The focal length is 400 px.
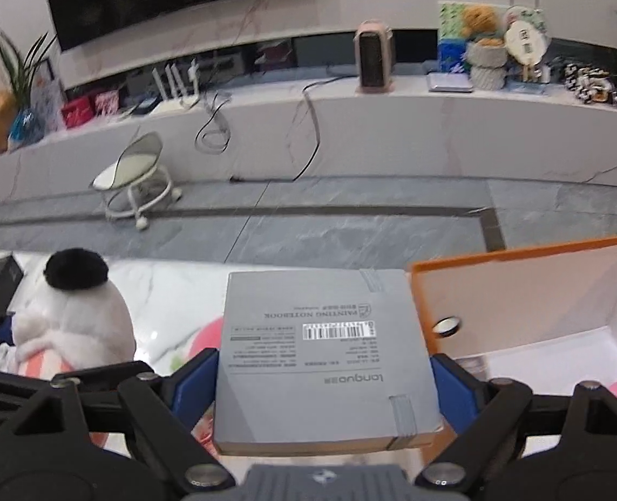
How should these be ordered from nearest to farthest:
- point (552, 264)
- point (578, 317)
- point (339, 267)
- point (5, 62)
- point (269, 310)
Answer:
point (269, 310), point (552, 264), point (578, 317), point (339, 267), point (5, 62)

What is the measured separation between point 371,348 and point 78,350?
129 mm

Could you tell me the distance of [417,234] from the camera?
1113mm

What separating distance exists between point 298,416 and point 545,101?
4.414 ft

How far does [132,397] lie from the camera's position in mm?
81

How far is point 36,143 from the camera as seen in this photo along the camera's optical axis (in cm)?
167.7

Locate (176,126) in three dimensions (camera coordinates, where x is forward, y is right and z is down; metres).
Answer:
(1.426, -0.499, -0.469)

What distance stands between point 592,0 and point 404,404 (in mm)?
1633

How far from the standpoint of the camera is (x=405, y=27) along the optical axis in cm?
127.5

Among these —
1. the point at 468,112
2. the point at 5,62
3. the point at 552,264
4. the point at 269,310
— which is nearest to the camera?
the point at 269,310

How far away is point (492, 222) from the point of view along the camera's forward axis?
3.627 ft

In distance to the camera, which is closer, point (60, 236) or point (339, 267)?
point (339, 267)

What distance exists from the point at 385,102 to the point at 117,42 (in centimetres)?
122.8

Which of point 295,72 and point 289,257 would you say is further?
point 295,72

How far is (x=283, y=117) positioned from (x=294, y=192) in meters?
0.26

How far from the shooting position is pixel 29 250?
1432mm

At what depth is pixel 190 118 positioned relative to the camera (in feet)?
4.59

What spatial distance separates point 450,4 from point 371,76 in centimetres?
42.7

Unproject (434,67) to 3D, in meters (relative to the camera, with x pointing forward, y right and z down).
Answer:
(1.377, 0.472, -0.702)

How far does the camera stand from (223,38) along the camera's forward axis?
4.695 feet

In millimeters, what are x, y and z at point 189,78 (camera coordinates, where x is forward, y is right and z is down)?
(1503, -491, -703)

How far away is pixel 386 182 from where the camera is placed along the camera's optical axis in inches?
53.55

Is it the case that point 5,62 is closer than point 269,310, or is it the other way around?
point 269,310
